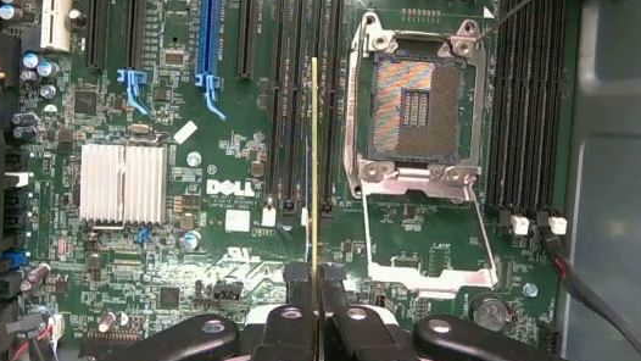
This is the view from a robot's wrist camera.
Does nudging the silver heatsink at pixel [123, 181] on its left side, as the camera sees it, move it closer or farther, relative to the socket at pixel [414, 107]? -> Closer
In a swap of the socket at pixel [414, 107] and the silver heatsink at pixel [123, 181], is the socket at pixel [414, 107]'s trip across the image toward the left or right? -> Left
